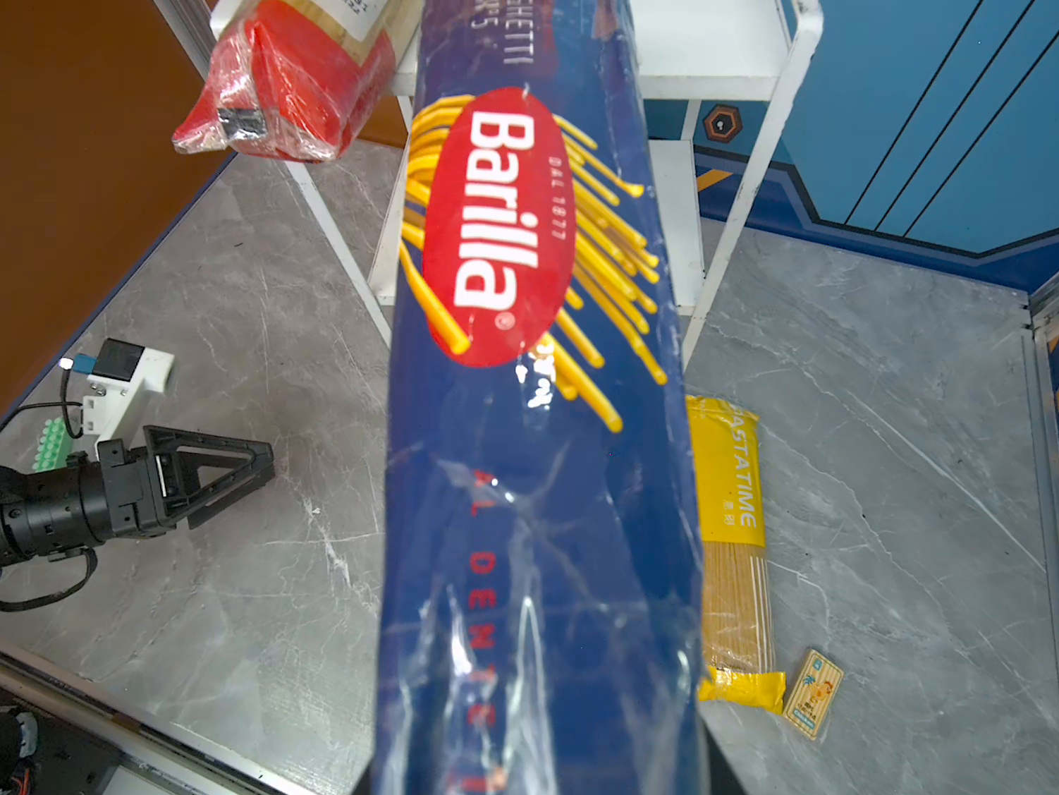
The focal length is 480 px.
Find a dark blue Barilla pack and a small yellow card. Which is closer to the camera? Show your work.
Dark blue Barilla pack: at (527, 365), depth ≈ 7.4 cm
Small yellow card: at (812, 692), depth ≈ 40.5 cm
Depths: 7.4 < 40.5
Answer: dark blue Barilla pack
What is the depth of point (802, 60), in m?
0.230
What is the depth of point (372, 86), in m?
0.226
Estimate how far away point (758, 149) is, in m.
0.269
